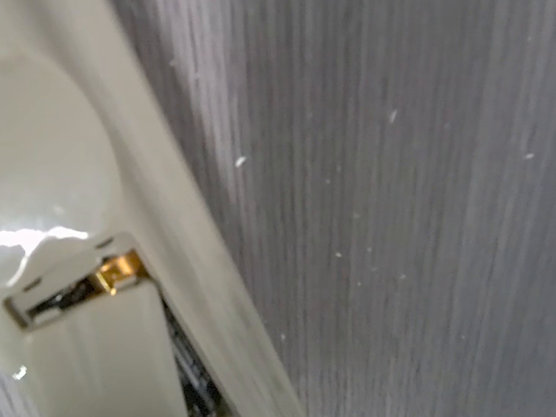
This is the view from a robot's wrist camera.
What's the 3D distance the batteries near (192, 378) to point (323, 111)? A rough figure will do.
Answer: About 57 millimetres
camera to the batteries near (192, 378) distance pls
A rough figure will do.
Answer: About 84 millimetres
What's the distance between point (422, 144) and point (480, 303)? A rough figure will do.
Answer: About 54 millimetres
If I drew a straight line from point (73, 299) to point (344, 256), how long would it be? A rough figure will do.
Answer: About 69 millimetres
